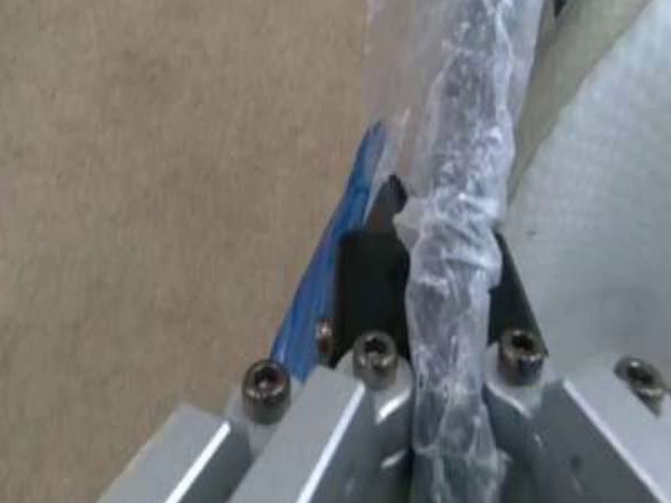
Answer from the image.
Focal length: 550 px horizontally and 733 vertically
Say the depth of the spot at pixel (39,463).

Roughly 0.38 m from the viewpoint.

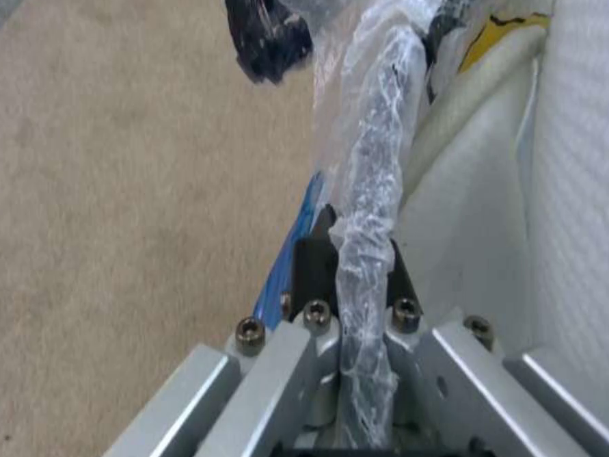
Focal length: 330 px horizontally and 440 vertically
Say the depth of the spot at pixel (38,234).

Roughly 0.44 m from the viewpoint.

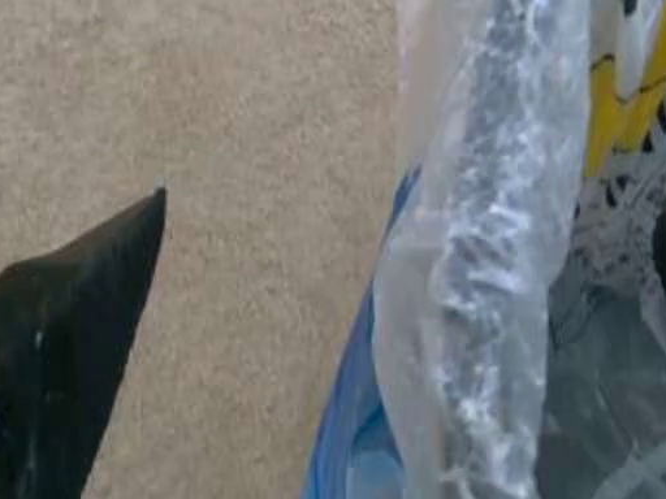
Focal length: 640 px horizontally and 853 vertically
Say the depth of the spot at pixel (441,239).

Roughly 0.09 m from the viewpoint.

